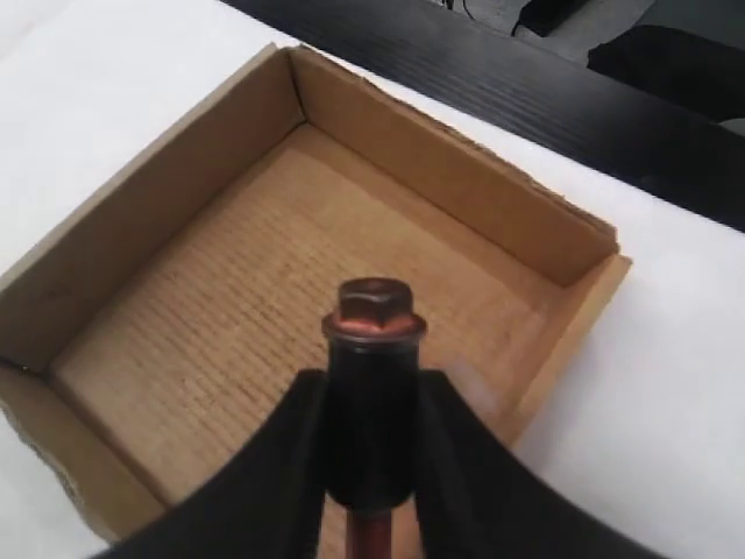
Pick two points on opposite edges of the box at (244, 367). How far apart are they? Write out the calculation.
Actual span ≈ 17.2 cm
Endpoints: (81, 509), (491, 154)
Apparent span = √((491 − 81)² + (509 − 154)²) = 542 px
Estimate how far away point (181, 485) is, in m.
0.20
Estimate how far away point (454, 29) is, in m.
0.30
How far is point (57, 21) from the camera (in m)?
0.31
